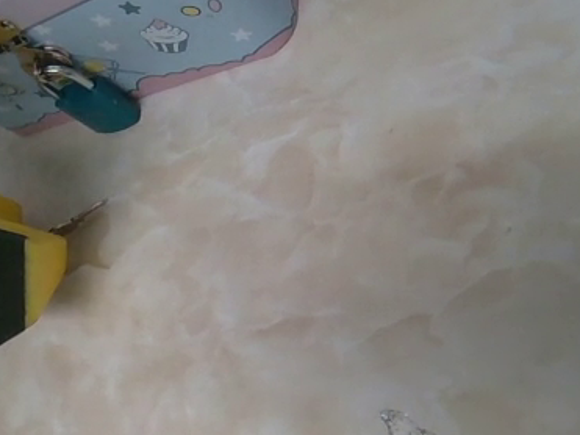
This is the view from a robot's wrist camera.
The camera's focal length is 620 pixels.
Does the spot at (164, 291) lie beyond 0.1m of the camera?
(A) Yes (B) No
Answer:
A
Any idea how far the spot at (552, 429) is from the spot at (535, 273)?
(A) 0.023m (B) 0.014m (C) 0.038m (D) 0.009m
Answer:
C
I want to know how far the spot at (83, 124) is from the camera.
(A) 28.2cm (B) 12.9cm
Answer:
A
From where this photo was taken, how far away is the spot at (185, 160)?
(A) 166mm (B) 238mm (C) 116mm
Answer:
B
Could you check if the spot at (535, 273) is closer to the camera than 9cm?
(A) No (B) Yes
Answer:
A
